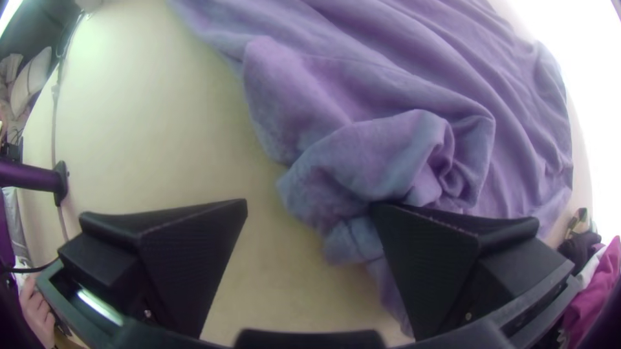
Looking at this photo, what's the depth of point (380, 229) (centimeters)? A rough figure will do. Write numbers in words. ten centimetres
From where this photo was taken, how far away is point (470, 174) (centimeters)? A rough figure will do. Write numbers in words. ten centimetres
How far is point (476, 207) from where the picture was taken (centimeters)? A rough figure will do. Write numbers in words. thirteen centimetres
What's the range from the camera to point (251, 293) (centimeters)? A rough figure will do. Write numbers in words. twelve centimetres
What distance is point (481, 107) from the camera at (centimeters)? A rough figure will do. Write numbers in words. ten centimetres
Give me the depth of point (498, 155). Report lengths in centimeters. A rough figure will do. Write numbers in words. fourteen centimetres
